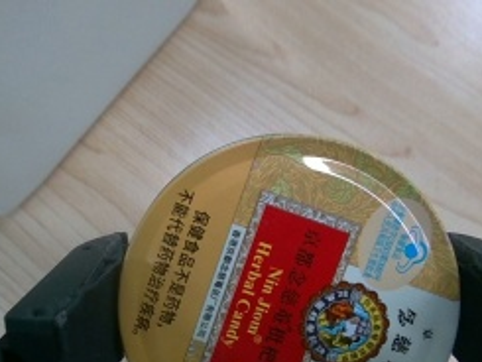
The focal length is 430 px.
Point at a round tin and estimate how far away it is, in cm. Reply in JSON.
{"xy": [288, 300], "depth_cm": 7.3}
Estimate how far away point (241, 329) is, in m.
0.073
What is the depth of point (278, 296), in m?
0.073
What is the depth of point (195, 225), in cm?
7.1
